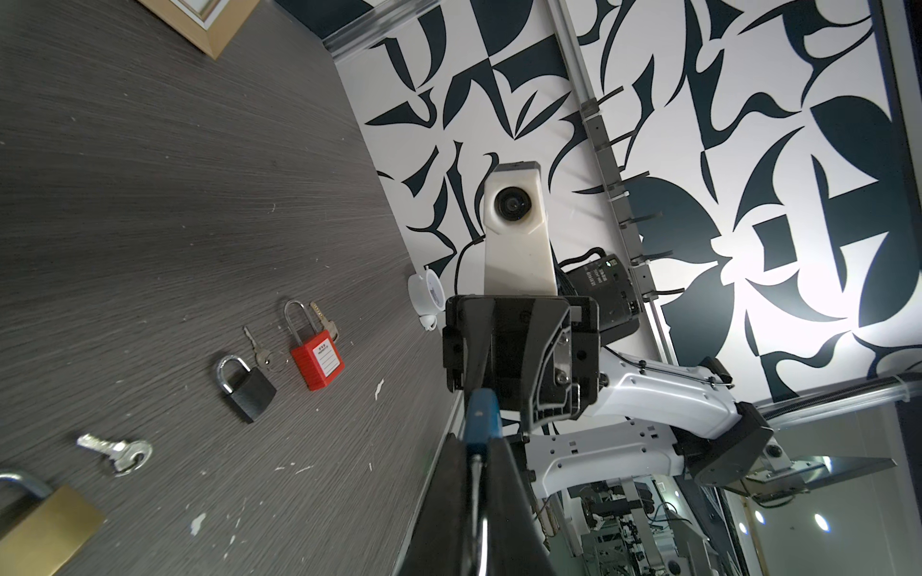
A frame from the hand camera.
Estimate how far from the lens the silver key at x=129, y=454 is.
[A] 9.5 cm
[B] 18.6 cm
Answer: B
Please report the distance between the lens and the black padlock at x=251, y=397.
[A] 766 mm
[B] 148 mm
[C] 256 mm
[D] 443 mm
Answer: C
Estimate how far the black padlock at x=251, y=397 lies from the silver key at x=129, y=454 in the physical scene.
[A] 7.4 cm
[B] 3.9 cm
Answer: A
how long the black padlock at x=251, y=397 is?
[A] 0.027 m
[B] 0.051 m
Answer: B
